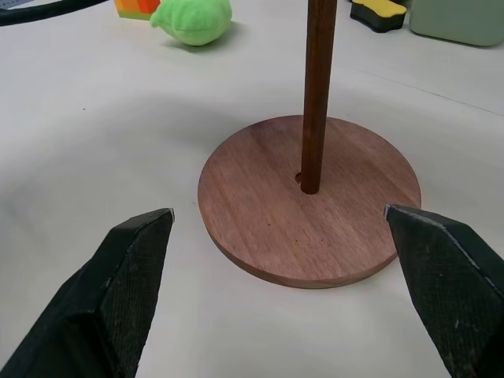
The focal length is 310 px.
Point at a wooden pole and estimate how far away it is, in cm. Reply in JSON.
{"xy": [309, 157], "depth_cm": 17.4}
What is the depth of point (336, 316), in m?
0.152
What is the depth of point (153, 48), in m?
0.396
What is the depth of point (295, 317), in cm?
15.4
